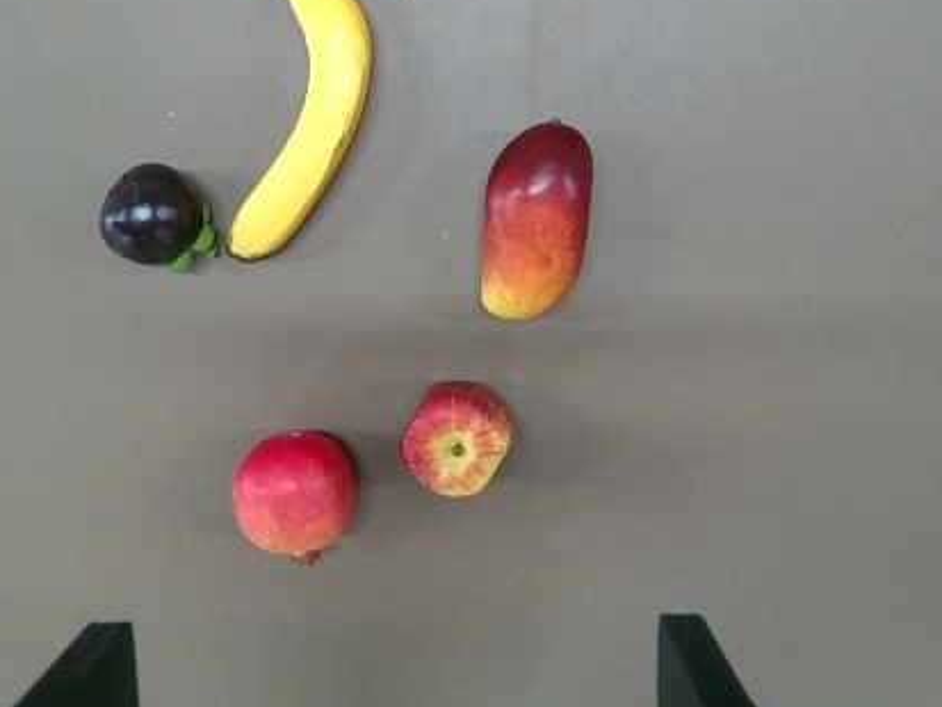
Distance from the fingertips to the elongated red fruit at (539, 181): 376 mm.
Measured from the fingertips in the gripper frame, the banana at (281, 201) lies 98 mm to the left, 91 mm up and 383 mm forward.
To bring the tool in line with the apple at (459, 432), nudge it right.
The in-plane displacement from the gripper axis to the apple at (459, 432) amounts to 10 mm to the right and 49 mm down.
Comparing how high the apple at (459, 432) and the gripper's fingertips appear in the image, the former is higher.
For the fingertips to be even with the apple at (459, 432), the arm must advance 373 mm.
